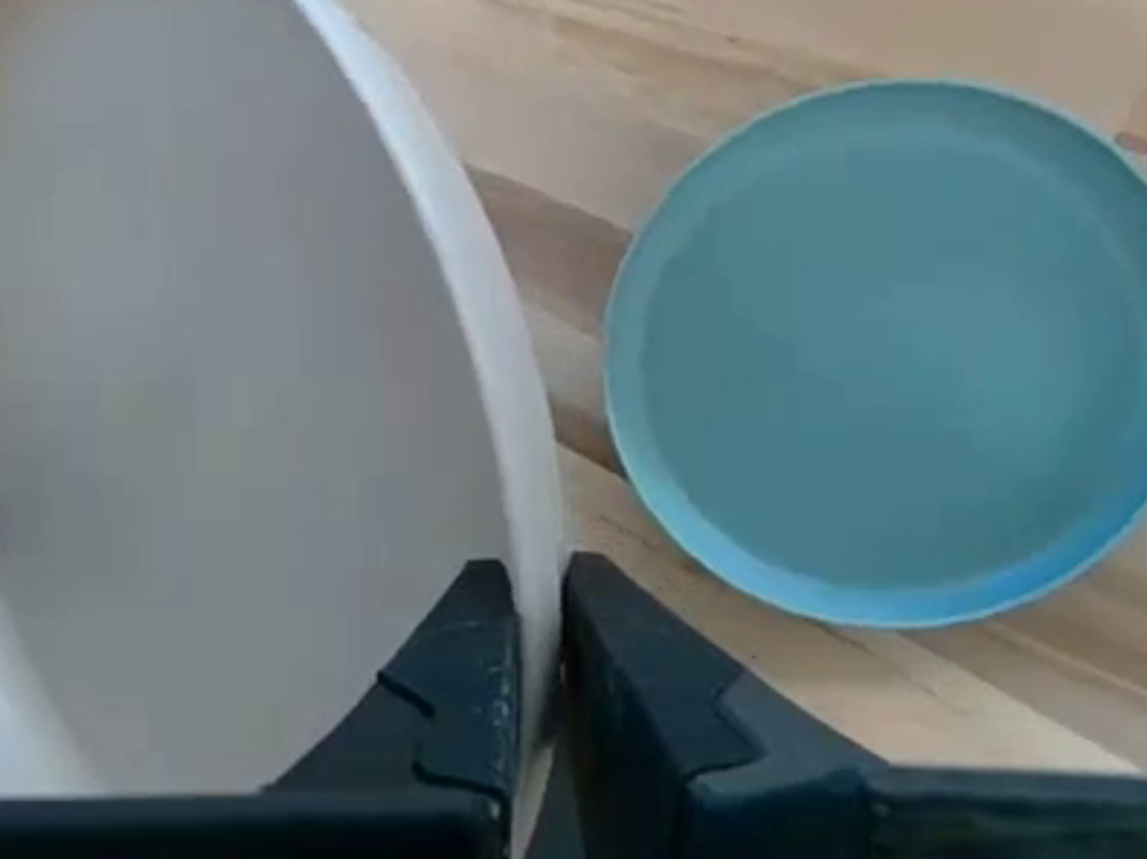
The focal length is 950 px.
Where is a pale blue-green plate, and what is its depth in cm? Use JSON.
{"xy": [907, 306], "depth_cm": 33.0}
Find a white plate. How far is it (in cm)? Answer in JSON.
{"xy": [178, 320], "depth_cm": 16.8}
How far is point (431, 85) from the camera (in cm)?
42.0
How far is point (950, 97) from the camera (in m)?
0.318
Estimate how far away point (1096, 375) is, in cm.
30.3
